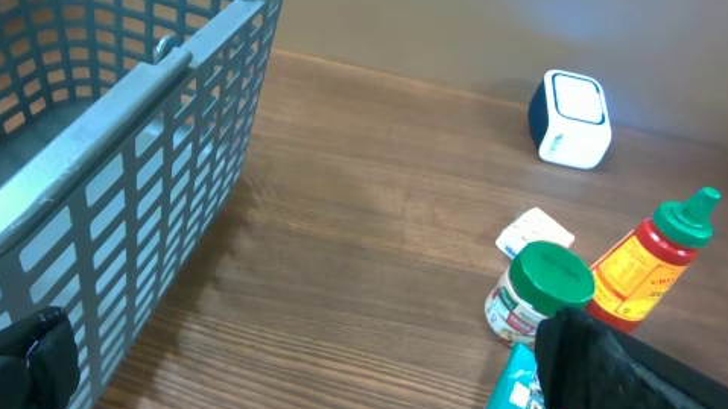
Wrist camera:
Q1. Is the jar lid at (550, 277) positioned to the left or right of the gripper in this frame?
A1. Right.

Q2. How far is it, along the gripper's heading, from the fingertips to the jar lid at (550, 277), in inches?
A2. 10.2 in.

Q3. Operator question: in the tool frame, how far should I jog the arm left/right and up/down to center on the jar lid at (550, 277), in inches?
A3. Right: 7.9 in; down: 8.0 in.

